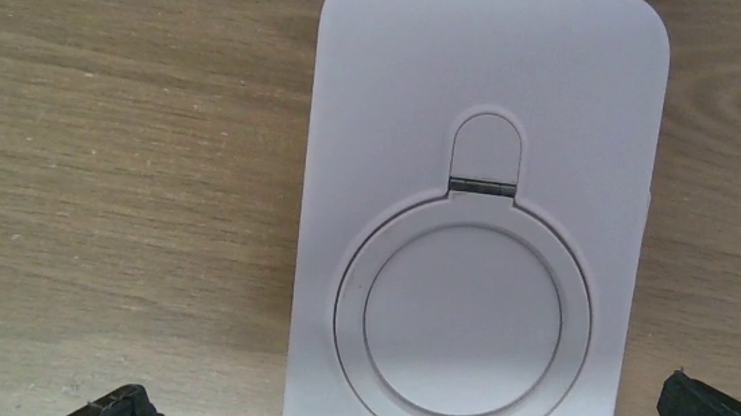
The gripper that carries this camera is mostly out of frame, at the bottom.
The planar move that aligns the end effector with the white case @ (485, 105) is 1.6 cm to the right and 4.7 cm up.
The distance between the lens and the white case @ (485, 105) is 11.1 cm.
